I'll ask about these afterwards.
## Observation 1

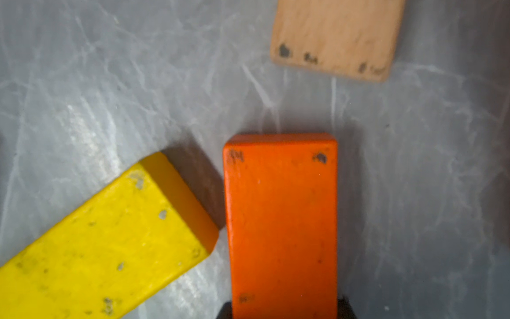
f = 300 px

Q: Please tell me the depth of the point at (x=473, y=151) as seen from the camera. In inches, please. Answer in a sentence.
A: From the lens, the point at (x=473, y=151) is about 3.2 inches away.
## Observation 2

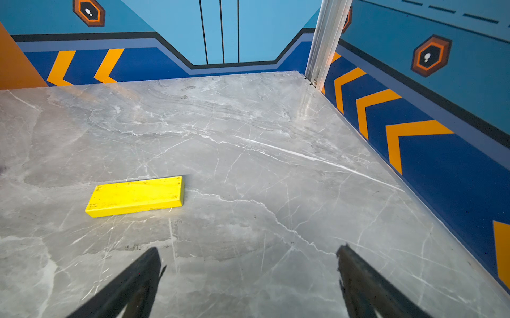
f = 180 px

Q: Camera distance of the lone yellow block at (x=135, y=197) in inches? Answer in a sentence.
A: The camera is separated from the lone yellow block at (x=135, y=197) by 7.4 inches.
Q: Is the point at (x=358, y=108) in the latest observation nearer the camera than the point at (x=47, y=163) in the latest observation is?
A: No
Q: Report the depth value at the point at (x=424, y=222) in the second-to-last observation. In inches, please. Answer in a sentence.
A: The point at (x=424, y=222) in the second-to-last observation lies at roughly 3.5 inches from the camera.
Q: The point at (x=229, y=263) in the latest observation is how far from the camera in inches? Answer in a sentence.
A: The point at (x=229, y=263) in the latest observation sits 6.4 inches from the camera.
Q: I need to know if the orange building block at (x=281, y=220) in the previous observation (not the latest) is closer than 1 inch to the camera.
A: No
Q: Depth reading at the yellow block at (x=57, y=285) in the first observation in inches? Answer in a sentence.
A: The estimated depth of the yellow block at (x=57, y=285) in the first observation from the camera is 3.4 inches.
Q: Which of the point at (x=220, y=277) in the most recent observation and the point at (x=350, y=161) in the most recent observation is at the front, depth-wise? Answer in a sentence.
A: Of the point at (x=350, y=161) in the most recent observation and the point at (x=220, y=277) in the most recent observation, the one nearer the lens is the point at (x=220, y=277) in the most recent observation.
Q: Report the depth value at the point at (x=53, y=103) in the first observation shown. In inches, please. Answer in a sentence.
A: The distance from the camera to the point at (x=53, y=103) in the first observation shown comes out to 3.6 inches.
